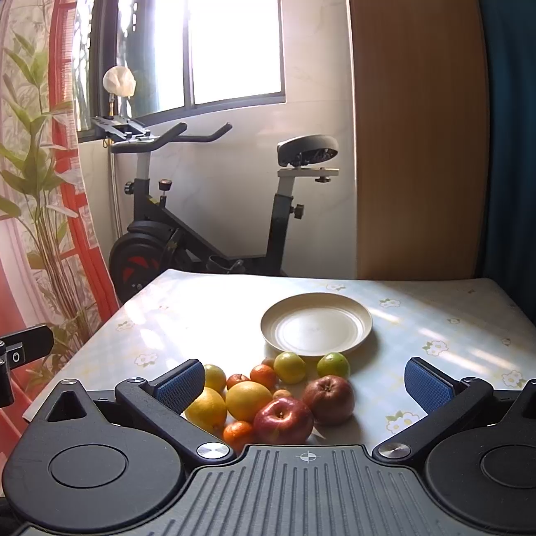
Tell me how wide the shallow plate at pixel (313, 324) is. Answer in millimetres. Around 192 millimetres
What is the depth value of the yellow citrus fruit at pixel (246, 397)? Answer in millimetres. Around 354 millimetres
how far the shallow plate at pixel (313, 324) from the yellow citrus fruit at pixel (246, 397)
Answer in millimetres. Around 227 millimetres
